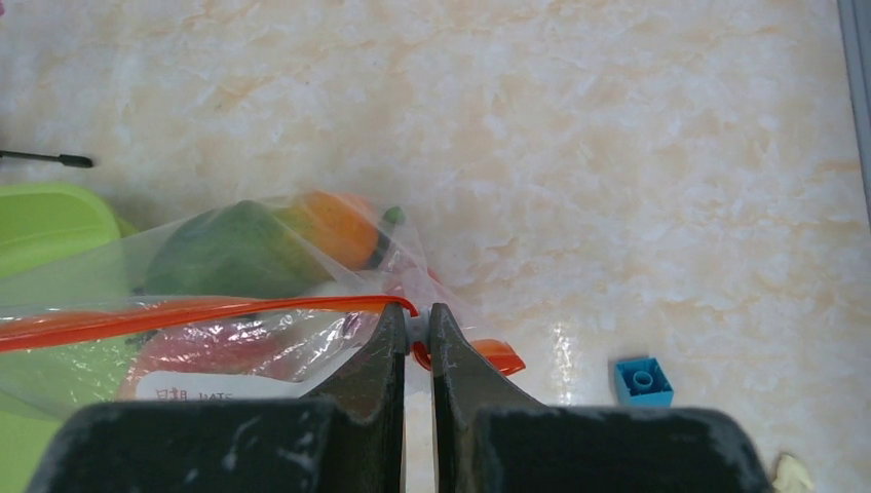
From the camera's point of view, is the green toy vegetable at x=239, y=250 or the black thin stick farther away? The black thin stick
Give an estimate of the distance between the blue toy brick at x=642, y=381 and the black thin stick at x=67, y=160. 53.0 cm
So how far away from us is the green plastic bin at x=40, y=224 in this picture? 37.1 cm
